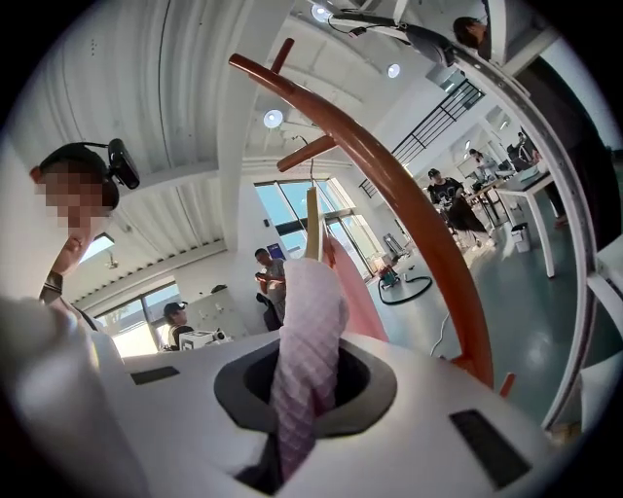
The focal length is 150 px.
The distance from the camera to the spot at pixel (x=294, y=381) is 6 cm.
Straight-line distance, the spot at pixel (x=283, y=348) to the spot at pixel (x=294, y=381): 2 cm.
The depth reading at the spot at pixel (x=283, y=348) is 7 cm.
